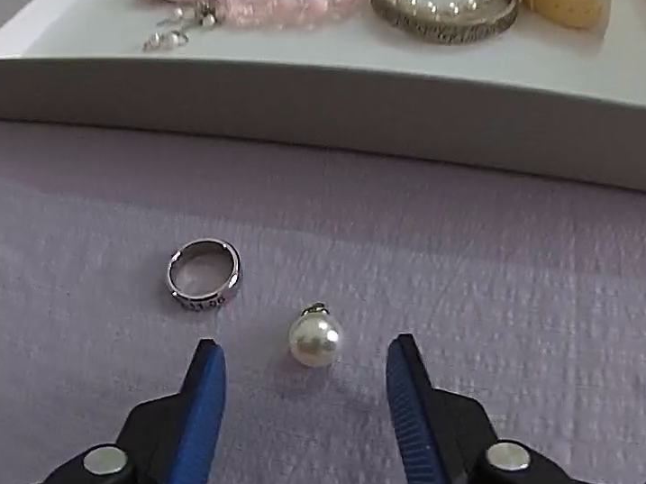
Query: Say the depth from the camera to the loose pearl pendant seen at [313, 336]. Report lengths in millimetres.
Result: 131 millimetres
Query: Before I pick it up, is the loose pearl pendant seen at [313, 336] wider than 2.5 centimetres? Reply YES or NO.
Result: NO
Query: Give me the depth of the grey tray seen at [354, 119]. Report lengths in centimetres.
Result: 16.7 centimetres
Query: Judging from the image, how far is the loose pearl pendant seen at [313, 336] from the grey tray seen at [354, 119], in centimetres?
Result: 6.9 centimetres
